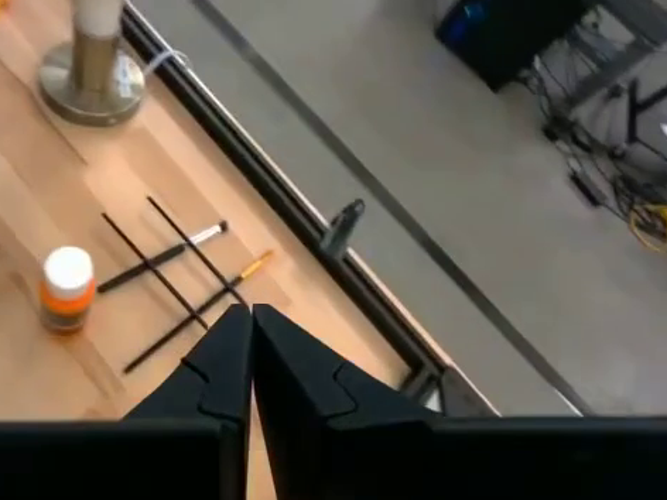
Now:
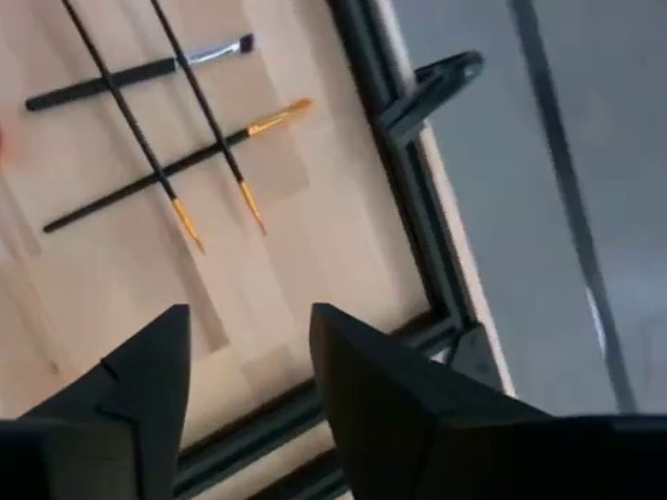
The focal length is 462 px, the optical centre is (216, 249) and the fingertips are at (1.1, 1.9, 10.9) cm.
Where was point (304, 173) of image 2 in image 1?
[286, 295]
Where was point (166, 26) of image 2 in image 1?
[173, 225]
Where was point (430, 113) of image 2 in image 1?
[348, 237]
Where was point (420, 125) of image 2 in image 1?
[344, 244]
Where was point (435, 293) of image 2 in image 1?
[409, 355]
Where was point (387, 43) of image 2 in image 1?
[306, 207]
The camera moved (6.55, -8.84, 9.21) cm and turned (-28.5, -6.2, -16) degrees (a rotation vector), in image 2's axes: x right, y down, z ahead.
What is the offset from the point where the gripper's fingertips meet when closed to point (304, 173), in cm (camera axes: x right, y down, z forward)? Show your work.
Same point in image 1: (286, 295)
Lens distortion: small
Corrected for the turn = (286, 295) rotated by (28.5, 6.2, 16) degrees = (363, 84)
Shift in y = 84 − 173 = -89 px
Pixels from centre = 84 − 249 = -165 px
Depth = (focal length × move down − pixels from centre × move ahead) / shift = (462 × (-8.84) − (-165) × 9.21) / (-89) = (-4084.08 − (-1519.65)) / (-89) = -2564.43 / (-89) = 28.8 cm
Right of the camera = (x − centre x) × depth / focal length = (304 − 216) × 28.8 / 462 = 5.5 cm
Down from the camera = (y − centre y) × depth / focal length = (173 − 249) × 28.8 / 462 = -4.7 cm
Offset = (right, down, depth) − fingertips = (5.5, -4.7, 28.8) − (1.1, 1.9, 10.9) = (4.4, -6.6, 17.9) cm
Is that point where the fingertips would close? no
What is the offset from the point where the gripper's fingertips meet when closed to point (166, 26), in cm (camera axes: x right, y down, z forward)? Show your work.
Same point in image 1: (173, 225)
Lens distortion: small
Corrected for the turn = (173, 225) rotated by (28.5, 6.2, 16) degrees = (266, -36)
Shift in x = 266 − 166 = 100 px
Pixels from centre = 266 − 216 = 50 px
Depth = (focal length × move right − pixels from centre × move ahead) / shift = (462 × 6.55 − 50 × 9.21) / 100 = (3026.1 − 460.5) / 100 = 2565.6 / 100 = 25.7 cm
Right of the camera = (x − centre x) × depth / focal length = (166 − 216) × 25.7 / 462 = -2.8 cm
Down from the camera = (y − centre y) × depth / focal length = (26 − 249) × 25.7 / 462 = -12.4 cm
Offset = (right, down, depth) − fingertips = (-2.8, -12.4, 25.7) − (1.1, 1.9, 10.9) = (-3.9, -14.3, 14.8) cm
Is that point where the fingertips would close? no
